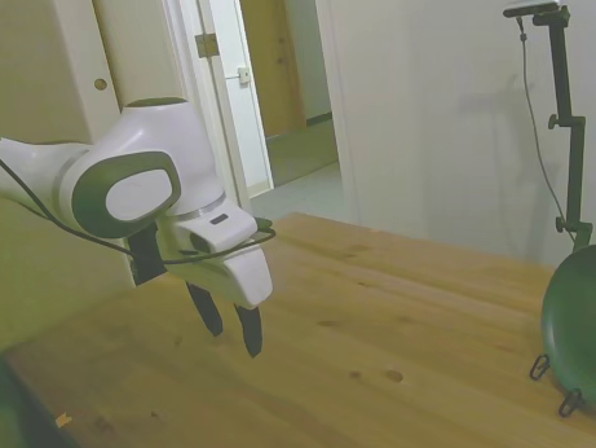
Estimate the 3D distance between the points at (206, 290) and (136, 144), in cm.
26.4
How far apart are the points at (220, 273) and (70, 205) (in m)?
0.19
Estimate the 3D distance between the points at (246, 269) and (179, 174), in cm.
13.5
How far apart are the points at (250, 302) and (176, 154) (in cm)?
19.3
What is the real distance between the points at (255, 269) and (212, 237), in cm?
6.4
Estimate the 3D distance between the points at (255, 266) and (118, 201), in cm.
17.1
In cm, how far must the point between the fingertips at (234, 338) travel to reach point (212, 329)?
4.1
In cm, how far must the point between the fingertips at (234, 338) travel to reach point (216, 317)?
4.4
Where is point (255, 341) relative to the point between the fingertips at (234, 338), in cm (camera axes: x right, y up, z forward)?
3.7, 1.0, -3.6
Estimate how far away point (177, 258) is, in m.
0.69
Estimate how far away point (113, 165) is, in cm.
51.5
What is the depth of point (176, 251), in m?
0.69
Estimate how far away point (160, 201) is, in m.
0.55
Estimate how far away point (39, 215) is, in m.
0.59
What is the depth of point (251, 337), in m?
0.67
